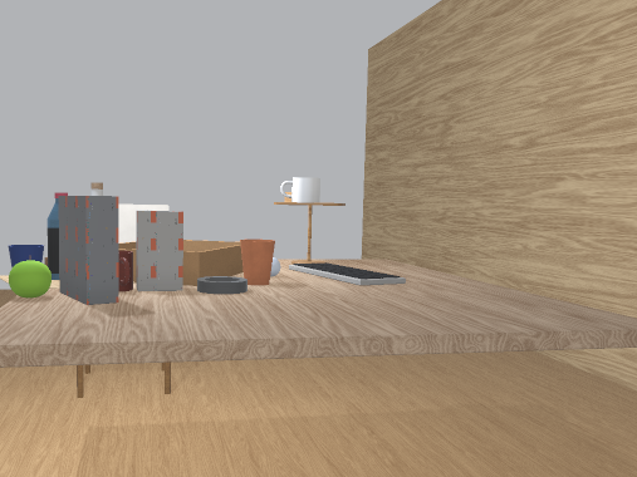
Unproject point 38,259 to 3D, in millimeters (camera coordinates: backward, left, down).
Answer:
(-1261, 616, 46)

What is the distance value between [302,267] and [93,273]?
0.709 meters

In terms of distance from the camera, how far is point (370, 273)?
4.993 ft

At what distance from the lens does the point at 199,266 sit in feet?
4.255

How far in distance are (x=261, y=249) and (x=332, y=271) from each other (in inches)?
10.14

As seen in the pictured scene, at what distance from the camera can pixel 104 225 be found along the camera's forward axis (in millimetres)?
1034

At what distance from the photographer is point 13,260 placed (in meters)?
1.242

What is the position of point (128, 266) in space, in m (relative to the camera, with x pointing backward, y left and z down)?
(-1.159, 0.378, 0.057)

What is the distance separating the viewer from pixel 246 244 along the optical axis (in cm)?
133.7

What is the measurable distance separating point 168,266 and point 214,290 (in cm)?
11.1

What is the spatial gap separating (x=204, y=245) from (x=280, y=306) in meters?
0.694

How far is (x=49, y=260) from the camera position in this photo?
1326 mm

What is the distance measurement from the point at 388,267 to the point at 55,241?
96.3cm

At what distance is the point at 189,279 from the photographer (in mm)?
1303

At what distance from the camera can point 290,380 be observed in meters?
2.909

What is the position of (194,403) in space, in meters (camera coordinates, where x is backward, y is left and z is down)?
(-2.510, 0.534, 0.712)

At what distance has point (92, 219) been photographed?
1.019 meters
